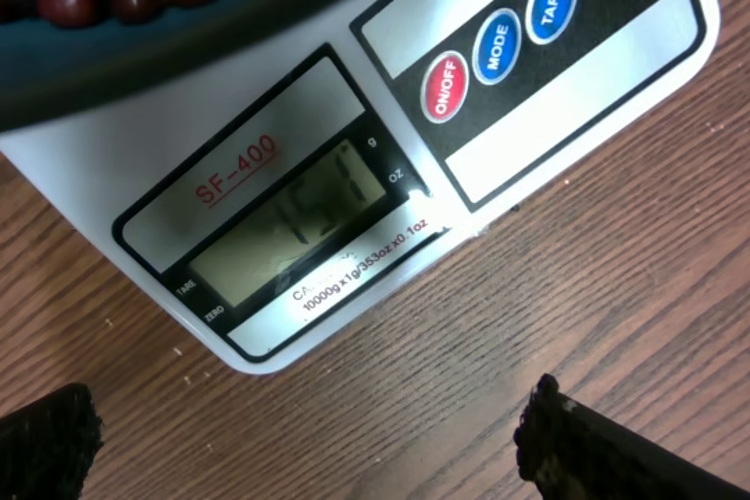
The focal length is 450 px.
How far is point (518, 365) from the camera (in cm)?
15.1
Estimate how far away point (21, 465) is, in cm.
7.3
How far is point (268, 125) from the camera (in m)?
0.104
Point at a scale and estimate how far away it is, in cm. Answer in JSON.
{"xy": [284, 179], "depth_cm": 11.0}
